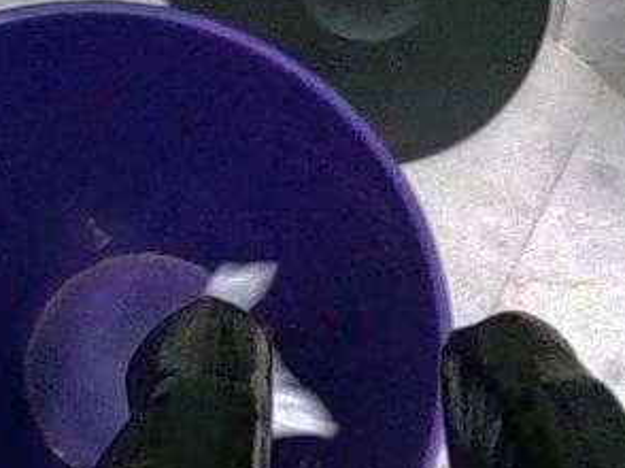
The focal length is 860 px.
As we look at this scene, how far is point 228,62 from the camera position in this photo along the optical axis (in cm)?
36.0

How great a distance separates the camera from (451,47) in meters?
0.661

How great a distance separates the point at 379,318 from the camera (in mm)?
386

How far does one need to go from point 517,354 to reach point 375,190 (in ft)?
0.900

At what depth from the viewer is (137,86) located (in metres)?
0.381

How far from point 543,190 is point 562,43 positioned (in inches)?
4.64

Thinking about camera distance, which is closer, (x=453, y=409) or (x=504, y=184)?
(x=453, y=409)

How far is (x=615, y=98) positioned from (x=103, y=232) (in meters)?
0.410

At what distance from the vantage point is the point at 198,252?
58.7 cm

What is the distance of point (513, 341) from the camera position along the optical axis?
8.7 centimetres

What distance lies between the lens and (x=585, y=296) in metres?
0.669

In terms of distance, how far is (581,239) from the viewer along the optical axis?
26.60 inches

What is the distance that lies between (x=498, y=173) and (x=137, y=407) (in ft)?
2.038

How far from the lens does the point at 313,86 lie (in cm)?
34.9

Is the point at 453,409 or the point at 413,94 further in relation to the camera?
the point at 413,94

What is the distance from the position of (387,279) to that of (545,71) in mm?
381

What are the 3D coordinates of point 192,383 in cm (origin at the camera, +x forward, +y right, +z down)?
(7.6, -1.1, 1.3)

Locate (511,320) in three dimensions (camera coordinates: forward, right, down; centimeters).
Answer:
(9.3, 2.1, 0.9)

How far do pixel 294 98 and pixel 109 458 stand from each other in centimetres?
30.1

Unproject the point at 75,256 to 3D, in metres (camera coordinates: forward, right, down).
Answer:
(0.574, -0.159, 0.016)
